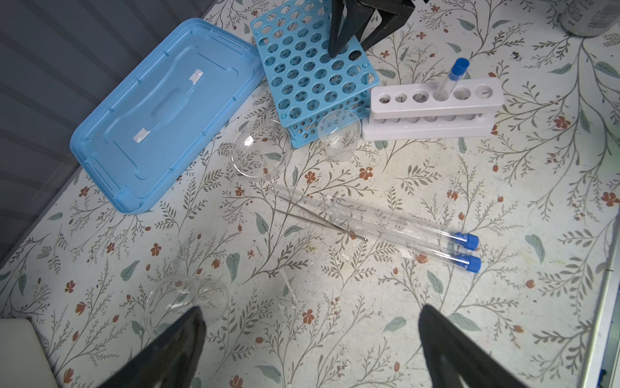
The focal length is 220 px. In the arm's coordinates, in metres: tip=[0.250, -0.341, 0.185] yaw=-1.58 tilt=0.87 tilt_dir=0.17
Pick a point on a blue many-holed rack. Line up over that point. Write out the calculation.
Blue many-holed rack: at (317, 84)
Spot straight below the gripper: (339, 300)
Offset right in the image ≈ -0.008 m
Offset up in the image ≈ 0.236 m
Image right, in the arm's axes = (cos(yaw), sin(yaw)) = (cos(-1.58), sin(-1.58)) = (-0.009, -1.000)
Image up, in the arm's axes = (-sin(yaw), cos(yaw)) = (1.000, -0.009)
Move = offset right · image right + offset up · image up = -0.008 · (-0.009, -1.000) + 0.236 · (1.000, -0.009) = (0.236, 0.006) m
Goal = tip + move = (0.250, -0.341) + (0.236, 0.006) = (0.486, -0.335) m
Distance to move = √(0.236² + 0.006²) = 0.236 m
Lined up before the move (within 0.02 m)? 0.236 ≥ 0.02, so no
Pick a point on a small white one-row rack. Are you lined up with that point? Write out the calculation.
Small white one-row rack: at (408, 115)
Spot straight below the gripper: (339, 300)
Offset right in the image ≈ 0.095 m
Offset up in the image ≈ 0.187 m
Image right, in the arm's axes = (cos(yaw), sin(yaw)) = (cos(-1.58), sin(-1.58)) = (-0.009, -1.000)
Image up, in the arm's axes = (-sin(yaw), cos(yaw)) = (1.000, -0.009)
Move = offset right · image right + offset up · image up = 0.095 · (-0.009, -1.000) + 0.187 · (1.000, -0.009) = (0.186, -0.097) m
Goal = tip + move = (0.250, -0.341) + (0.186, -0.097) = (0.436, -0.438) m
Distance to move = √(0.186² + (-0.097)²) = 0.210 m
Lined up (within 0.02 m)? 0.210 ≥ 0.02, so no
